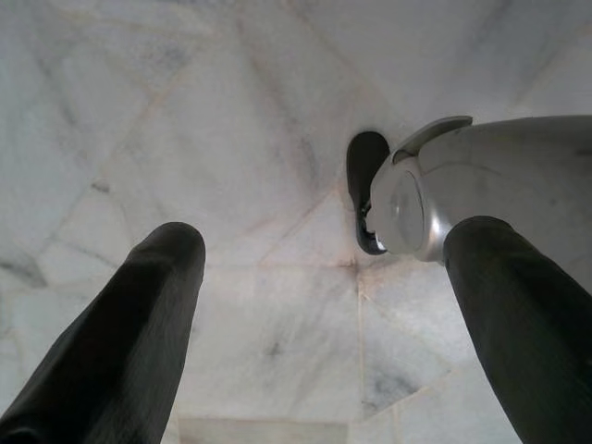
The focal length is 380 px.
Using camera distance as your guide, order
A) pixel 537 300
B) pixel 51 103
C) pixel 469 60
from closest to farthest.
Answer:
pixel 537 300 → pixel 469 60 → pixel 51 103

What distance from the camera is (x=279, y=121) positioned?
0.564 metres

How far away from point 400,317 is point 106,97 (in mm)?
577

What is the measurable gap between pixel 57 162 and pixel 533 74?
72.8 centimetres

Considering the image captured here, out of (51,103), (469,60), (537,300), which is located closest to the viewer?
(537,300)

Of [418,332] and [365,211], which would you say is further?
[418,332]

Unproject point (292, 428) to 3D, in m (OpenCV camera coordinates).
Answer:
(-0.010, 0.373, 0.677)

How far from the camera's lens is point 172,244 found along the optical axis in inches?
3.49

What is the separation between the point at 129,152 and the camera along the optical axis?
0.590 m

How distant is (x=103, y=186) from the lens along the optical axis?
606 millimetres

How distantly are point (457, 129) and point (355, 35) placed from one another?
0.372 m

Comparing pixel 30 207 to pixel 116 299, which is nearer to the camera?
pixel 116 299

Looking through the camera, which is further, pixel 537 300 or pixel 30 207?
pixel 30 207

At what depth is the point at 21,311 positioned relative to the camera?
0.669 meters

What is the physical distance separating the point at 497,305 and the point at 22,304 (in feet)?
2.634

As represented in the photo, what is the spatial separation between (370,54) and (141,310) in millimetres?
545

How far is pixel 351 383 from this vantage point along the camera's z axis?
2.132 ft

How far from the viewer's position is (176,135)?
0.579 meters

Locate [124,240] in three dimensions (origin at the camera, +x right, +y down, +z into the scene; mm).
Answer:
(-289, 32, 624)

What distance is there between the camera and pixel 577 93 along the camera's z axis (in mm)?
527

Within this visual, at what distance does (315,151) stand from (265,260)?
193mm

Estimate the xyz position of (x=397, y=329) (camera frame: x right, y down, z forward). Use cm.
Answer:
(16.3, 17.9, 62.3)

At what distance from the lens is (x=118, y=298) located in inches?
2.68
